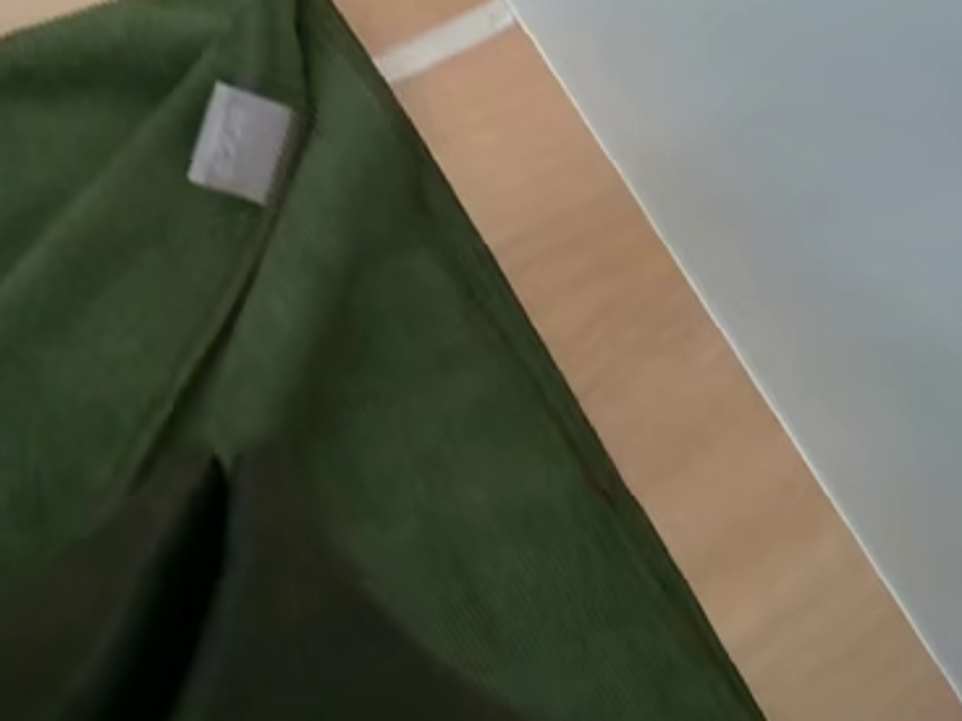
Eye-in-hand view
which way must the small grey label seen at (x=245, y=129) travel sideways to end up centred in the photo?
Right
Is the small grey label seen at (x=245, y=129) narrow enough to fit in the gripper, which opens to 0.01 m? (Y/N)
N
